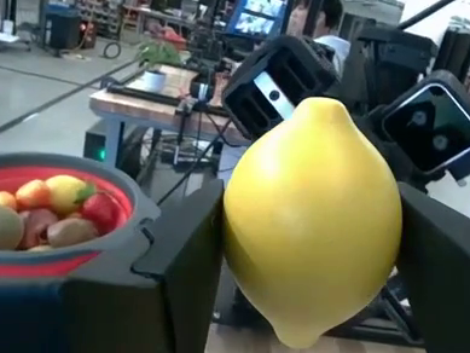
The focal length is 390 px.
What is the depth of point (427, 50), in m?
0.29
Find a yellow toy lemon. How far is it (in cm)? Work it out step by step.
Location: (312, 195)
Edge pixels: (252, 145), (369, 300)
Apparent size = √((369 - 252)² + (300 - 145)²) = 194 px
Physical size ≈ 4.4 cm
Distance = focal length × physical size / apparent size = 390 × 4.4 / 194 = 8.8 cm
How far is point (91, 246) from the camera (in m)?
0.33
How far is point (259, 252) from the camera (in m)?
0.08
